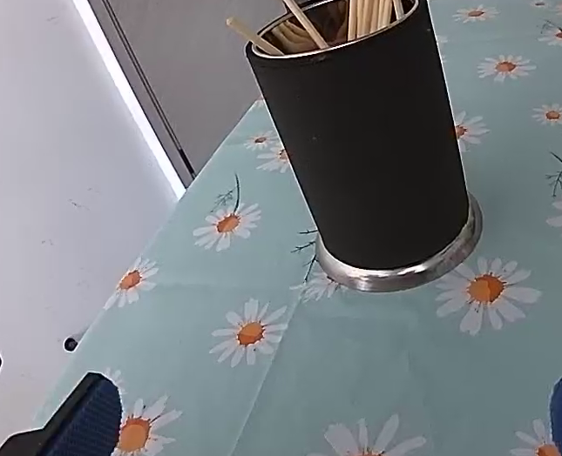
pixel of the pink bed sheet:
no pink bed sheet in view
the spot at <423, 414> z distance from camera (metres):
0.259
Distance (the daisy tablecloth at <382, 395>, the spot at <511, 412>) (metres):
0.071
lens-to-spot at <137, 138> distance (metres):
1.867
